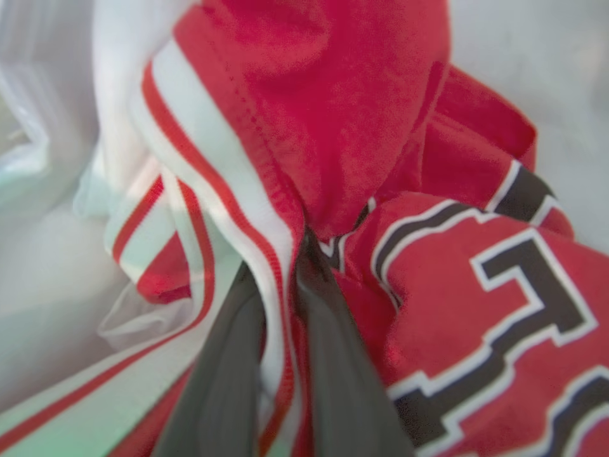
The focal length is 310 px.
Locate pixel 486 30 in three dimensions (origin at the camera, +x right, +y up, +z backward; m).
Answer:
(0.068, 0.074, -0.116)

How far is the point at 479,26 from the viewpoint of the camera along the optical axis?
11.6 centimetres

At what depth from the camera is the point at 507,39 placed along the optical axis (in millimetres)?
117

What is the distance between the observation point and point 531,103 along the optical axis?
127 mm

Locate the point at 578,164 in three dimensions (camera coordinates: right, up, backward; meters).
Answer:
(0.114, 0.027, -0.134)

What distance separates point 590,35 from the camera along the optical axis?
0.12 metres

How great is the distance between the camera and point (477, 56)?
121 millimetres

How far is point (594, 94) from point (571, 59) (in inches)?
0.69

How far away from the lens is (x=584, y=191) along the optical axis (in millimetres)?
137

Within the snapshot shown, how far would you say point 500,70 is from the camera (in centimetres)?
12.2

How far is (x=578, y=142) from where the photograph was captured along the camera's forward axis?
13.1 cm
